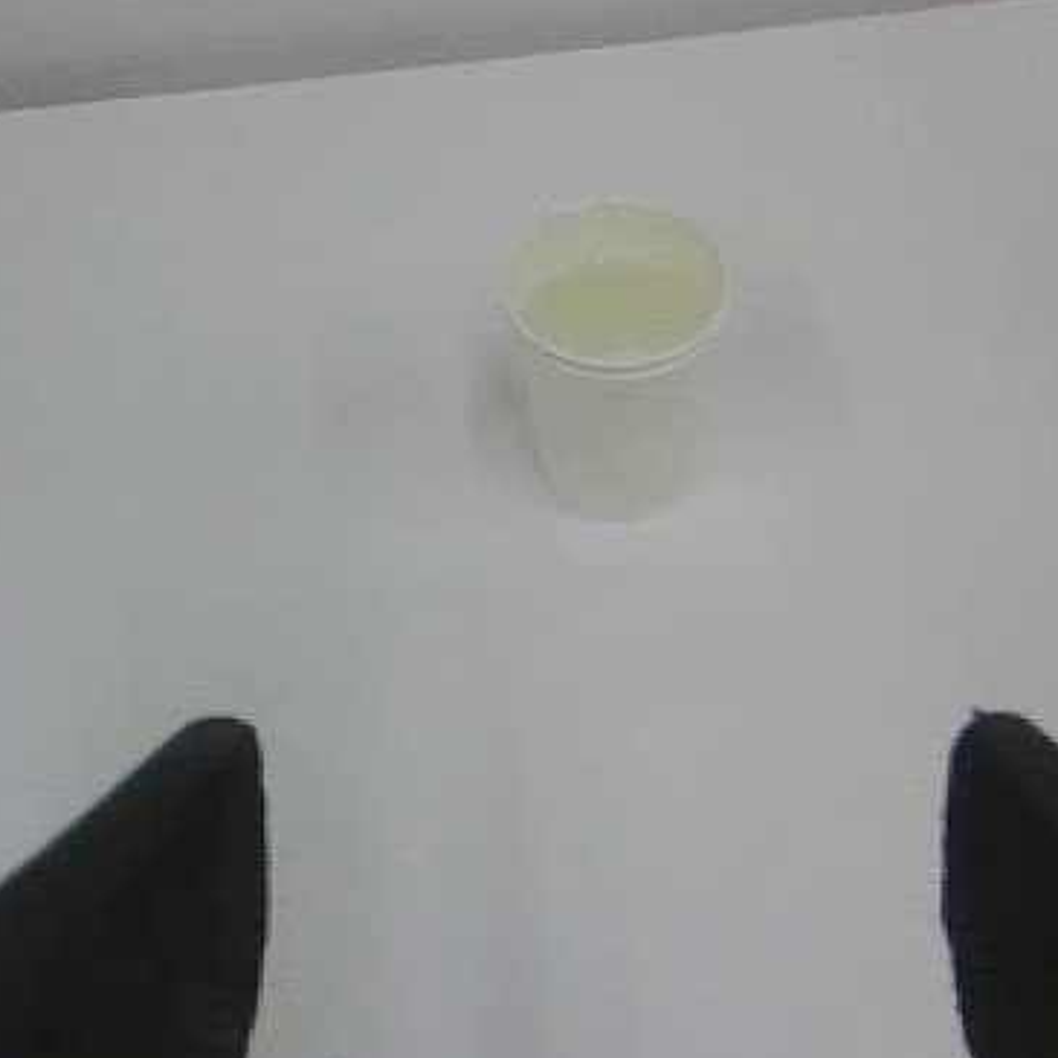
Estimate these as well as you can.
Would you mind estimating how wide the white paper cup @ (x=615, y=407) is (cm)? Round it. 5
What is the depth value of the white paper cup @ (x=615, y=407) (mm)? 415
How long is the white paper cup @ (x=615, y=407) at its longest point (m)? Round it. 0.10
